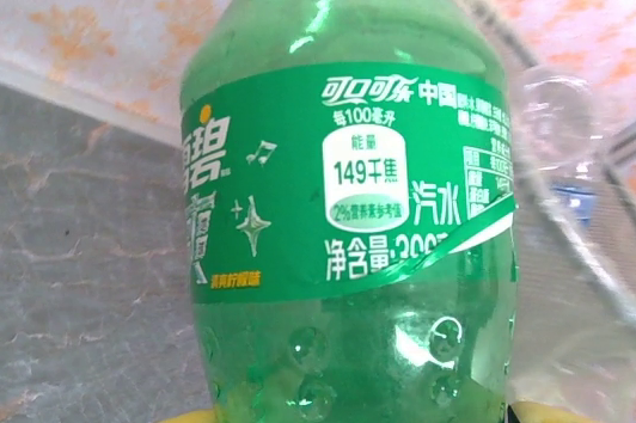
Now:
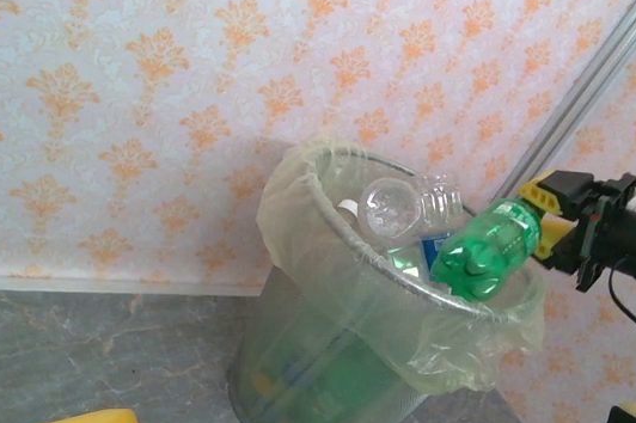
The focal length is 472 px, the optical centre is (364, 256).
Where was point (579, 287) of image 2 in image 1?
moved
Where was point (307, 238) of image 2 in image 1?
hidden
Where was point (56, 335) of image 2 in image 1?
out of view
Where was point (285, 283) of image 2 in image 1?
hidden
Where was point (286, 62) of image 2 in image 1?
out of view
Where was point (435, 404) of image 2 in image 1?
hidden
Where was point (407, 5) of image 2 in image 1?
out of view
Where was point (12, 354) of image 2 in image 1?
out of view
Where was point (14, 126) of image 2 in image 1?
out of view
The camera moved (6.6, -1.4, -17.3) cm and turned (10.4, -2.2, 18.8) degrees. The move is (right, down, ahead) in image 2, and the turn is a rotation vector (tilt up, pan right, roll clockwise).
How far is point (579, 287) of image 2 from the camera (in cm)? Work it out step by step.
In image 1: it moved, so can't triangulate
Depth by eye ≈ 44.6 cm
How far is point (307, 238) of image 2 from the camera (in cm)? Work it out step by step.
In image 1: hidden, so can't triangulate
Depth by eye ≈ 39.5 cm
